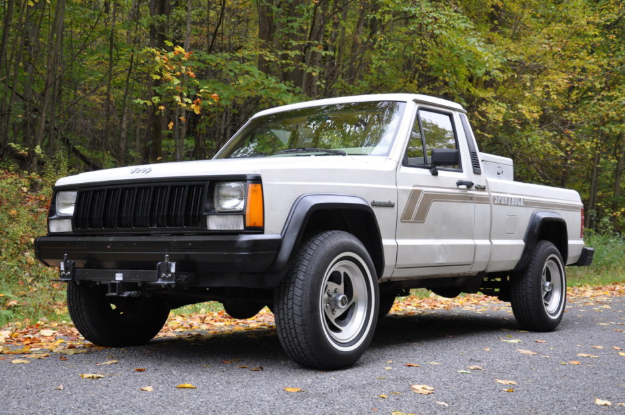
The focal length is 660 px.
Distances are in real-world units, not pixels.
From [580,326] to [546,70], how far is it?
1112 centimetres

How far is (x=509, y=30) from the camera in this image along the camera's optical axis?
16797mm

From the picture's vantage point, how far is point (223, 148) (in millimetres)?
6086

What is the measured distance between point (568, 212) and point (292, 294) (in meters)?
4.51

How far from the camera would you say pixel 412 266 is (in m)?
5.28

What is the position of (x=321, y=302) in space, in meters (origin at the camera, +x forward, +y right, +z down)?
(4.27, 0.06, 0.61)

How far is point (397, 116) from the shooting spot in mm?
5480

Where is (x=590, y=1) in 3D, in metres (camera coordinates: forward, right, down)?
(20.28, 8.51, -6.31)

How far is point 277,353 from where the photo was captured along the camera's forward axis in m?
5.10

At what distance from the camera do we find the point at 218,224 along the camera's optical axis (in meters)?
4.08

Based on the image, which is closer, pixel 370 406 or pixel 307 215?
pixel 370 406

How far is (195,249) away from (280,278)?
56 cm

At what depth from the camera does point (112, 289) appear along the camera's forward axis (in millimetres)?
4402

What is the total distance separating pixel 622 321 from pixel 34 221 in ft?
30.1

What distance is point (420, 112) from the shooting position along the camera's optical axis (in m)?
5.71

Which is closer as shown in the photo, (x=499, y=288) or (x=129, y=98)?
(x=499, y=288)

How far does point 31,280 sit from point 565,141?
14220mm

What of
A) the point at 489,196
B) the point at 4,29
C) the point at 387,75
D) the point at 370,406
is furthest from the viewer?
the point at 387,75

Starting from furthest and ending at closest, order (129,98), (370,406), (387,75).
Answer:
1. (129,98)
2. (387,75)
3. (370,406)

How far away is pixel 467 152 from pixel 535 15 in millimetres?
12869

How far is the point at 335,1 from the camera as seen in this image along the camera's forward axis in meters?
15.2

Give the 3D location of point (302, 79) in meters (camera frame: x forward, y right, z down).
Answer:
(15.12, -0.24, -2.93)
